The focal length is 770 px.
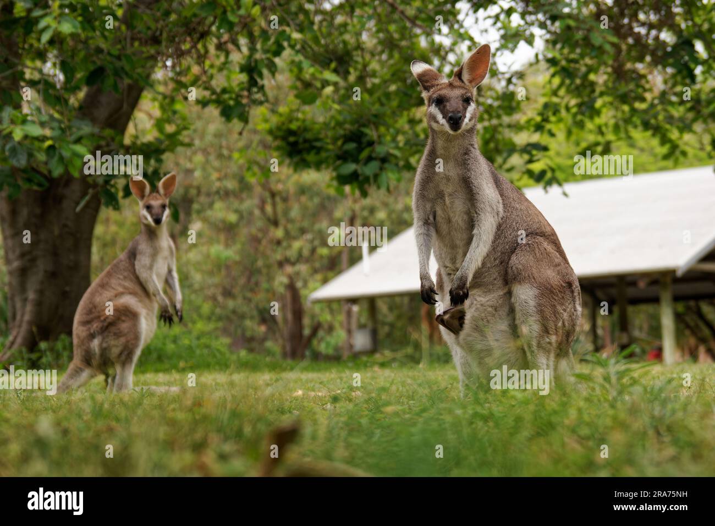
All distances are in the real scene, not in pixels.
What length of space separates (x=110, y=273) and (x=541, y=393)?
4.67 metres

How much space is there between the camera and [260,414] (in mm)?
3252

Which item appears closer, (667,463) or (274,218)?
(667,463)

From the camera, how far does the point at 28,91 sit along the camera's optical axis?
27.5ft

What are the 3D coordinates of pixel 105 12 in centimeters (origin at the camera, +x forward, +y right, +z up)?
(795, -260, 259)

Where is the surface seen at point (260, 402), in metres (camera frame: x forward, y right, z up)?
(3.62, -0.46, -0.66)

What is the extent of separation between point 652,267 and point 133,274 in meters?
10.8

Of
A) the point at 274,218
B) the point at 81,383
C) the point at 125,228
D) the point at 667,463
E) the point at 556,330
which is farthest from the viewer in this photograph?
the point at 274,218

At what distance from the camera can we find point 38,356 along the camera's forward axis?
1039 centimetres

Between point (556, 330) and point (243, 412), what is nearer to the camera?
point (243, 412)

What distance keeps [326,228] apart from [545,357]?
21689 millimetres

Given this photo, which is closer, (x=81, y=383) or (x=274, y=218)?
(x=81, y=383)

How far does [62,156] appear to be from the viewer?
720cm

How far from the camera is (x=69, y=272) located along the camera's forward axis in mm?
10969

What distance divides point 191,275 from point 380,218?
275 inches

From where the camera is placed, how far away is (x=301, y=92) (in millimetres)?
8695

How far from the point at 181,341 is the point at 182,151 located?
533 inches

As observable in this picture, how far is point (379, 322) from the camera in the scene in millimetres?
30859

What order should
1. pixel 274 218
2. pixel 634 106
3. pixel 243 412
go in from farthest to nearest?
1. pixel 274 218
2. pixel 634 106
3. pixel 243 412

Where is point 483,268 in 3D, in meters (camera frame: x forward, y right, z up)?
(5.34, 0.87, -0.04)

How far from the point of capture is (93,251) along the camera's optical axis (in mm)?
22500

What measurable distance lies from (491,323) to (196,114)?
20567 mm

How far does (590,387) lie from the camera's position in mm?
4363
